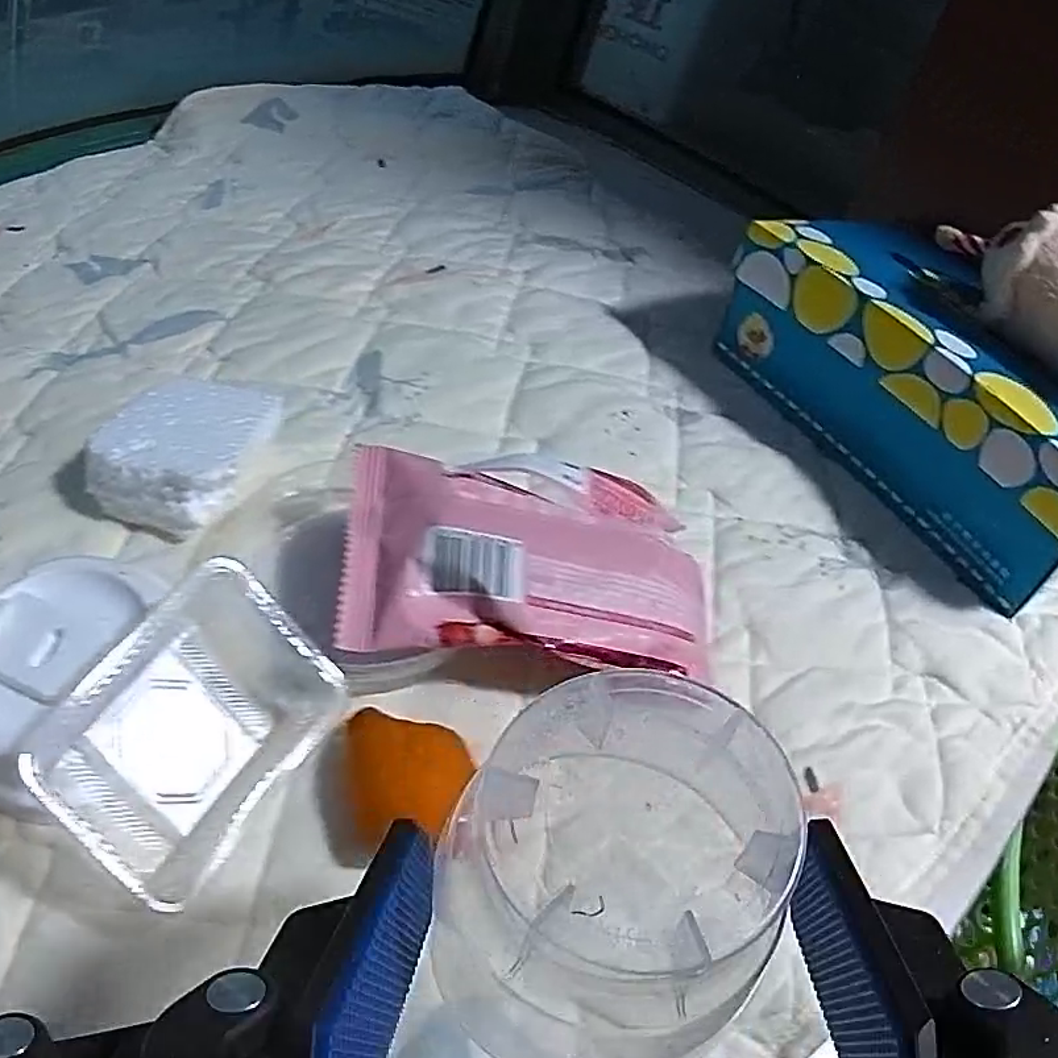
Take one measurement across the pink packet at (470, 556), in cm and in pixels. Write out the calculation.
Physical size ≈ 12.0 cm
Edges: (346, 547), (699, 574)
Size in the image = √((699 - 346)² + (574 - 547)²) = 354 px
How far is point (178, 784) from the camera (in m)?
0.207
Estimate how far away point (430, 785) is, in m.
0.209
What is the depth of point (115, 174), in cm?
43.0
